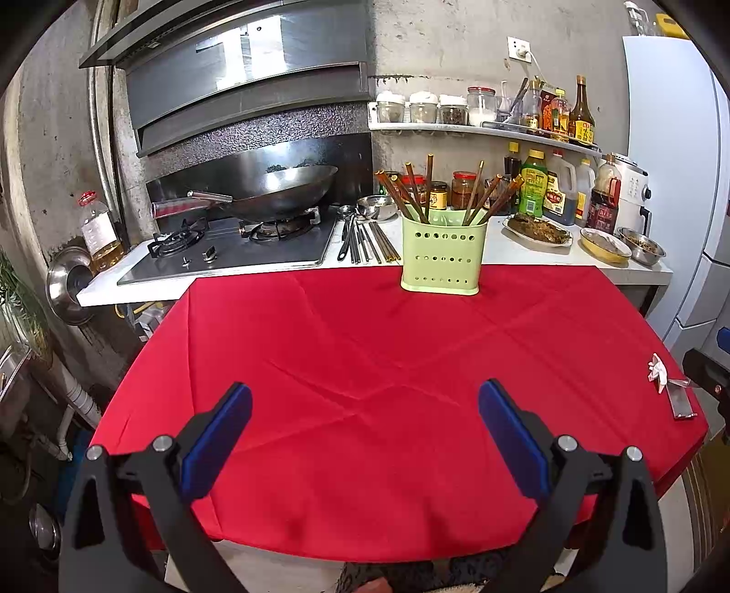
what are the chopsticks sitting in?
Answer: the light green plastic holder
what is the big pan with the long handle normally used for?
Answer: it's used for frying or stir-frying food.
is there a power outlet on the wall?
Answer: yes, there is
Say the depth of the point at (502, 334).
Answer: The depth is 387 millimeters.
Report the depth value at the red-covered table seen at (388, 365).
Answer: Depth: 359 millimeters.
